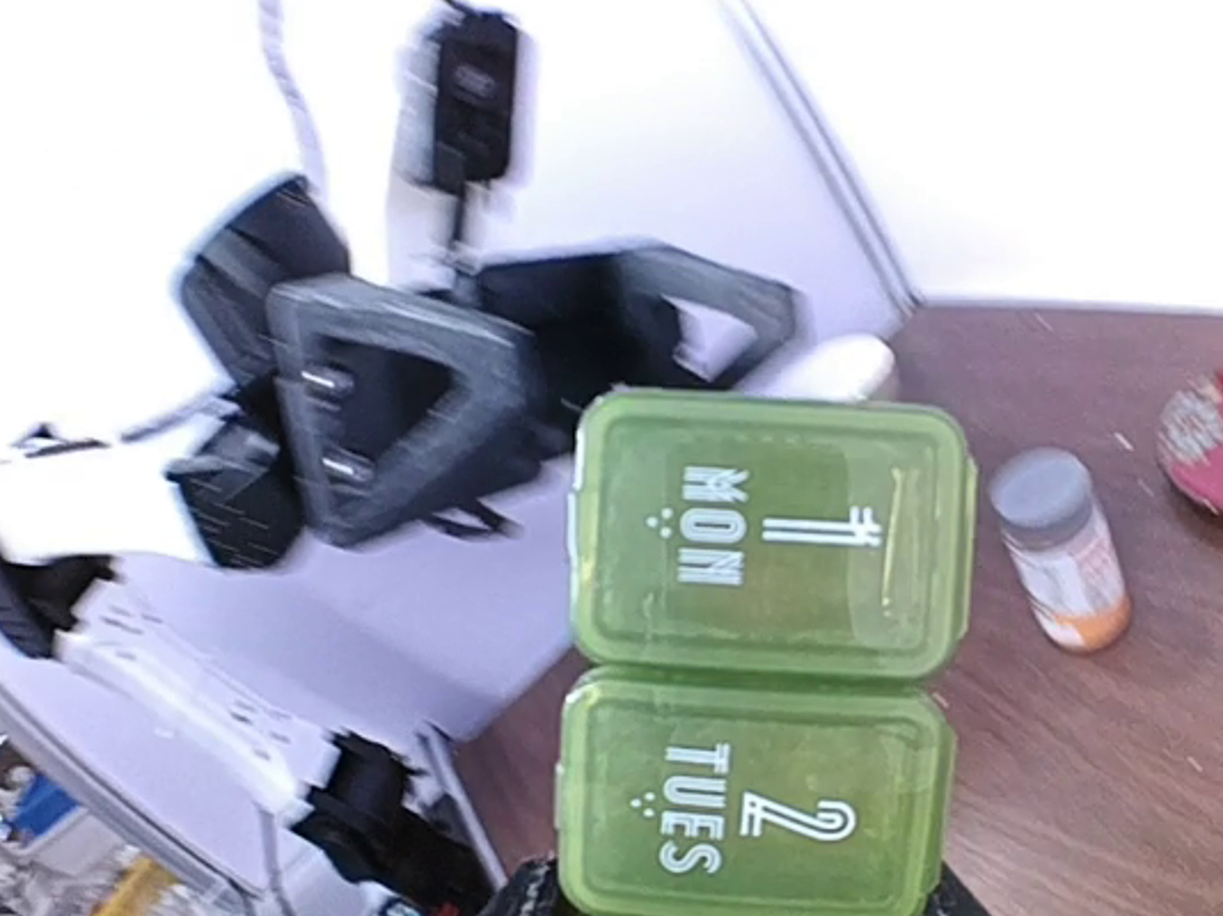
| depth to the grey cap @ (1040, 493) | 37 cm. |
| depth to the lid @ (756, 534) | 7 cm. |
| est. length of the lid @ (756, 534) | 4 cm. |
